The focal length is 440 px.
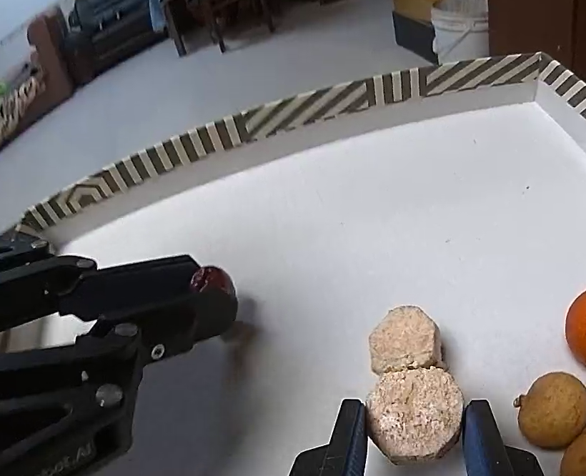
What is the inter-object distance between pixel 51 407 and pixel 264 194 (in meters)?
0.165

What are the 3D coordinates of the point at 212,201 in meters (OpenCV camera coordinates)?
(-0.046, -0.021, 0.246)

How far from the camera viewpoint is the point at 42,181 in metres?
2.486

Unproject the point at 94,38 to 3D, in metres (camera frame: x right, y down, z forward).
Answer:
(-2.034, -1.959, 3.706)

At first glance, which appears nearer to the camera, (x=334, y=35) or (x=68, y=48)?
(x=334, y=35)

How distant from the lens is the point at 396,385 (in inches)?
4.51

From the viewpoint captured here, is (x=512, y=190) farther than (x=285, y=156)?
No

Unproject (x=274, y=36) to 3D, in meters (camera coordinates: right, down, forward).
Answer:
(-0.200, -1.437, 2.937)

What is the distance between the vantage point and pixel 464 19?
5.032 ft

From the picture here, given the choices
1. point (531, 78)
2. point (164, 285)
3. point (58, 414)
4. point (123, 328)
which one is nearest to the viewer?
point (58, 414)

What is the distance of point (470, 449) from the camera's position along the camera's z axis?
0.092m

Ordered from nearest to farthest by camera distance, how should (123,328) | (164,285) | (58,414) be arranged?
(58,414)
(123,328)
(164,285)

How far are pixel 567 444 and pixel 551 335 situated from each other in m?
0.048

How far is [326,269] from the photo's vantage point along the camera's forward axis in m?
0.194

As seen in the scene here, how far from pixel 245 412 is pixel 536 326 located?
11.7 cm

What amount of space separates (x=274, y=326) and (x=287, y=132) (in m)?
0.111

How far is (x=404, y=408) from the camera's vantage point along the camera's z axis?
4.31 inches

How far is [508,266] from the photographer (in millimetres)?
168

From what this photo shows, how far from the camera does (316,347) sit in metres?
0.169

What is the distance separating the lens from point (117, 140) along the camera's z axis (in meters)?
2.437

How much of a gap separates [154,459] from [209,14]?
328.1 centimetres

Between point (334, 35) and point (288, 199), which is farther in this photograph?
point (334, 35)

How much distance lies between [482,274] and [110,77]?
4.171 metres
